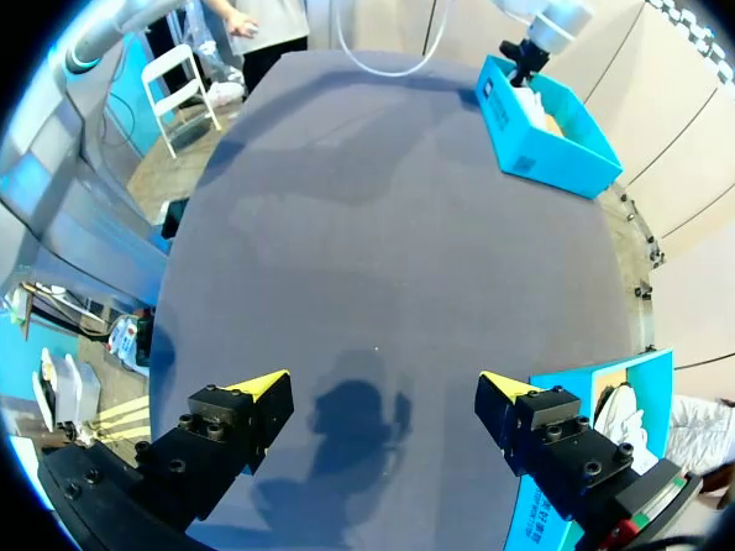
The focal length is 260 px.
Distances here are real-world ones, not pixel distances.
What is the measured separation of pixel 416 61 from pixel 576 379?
961mm

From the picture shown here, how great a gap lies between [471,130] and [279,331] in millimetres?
584

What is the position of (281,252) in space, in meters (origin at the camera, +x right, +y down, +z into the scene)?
(-0.137, -0.036, 0.395)

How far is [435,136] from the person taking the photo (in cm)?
49.5

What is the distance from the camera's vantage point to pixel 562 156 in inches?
14.76

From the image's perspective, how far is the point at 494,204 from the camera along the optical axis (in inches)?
17.20

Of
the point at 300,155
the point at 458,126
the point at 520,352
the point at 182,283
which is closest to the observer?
the point at 520,352

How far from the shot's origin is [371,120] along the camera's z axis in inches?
19.99

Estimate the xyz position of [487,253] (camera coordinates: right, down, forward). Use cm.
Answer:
(19.9, -3.7, 40.1)

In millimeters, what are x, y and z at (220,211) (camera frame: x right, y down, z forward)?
(-277, -119, 422)

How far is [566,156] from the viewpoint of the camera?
0.37m

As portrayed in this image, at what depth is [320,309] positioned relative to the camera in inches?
14.43

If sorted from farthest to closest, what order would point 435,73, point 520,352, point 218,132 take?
point 218,132, point 435,73, point 520,352

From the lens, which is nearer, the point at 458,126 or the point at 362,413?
the point at 362,413

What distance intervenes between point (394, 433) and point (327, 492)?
13.9 centimetres

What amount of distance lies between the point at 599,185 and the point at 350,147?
0.59 meters

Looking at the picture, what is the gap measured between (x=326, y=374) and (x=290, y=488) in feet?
0.64

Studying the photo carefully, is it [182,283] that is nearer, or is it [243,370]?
[243,370]

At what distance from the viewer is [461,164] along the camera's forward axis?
0.47m

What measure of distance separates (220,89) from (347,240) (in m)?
2.44

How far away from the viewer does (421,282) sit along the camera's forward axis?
382 millimetres

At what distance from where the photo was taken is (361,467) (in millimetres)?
290
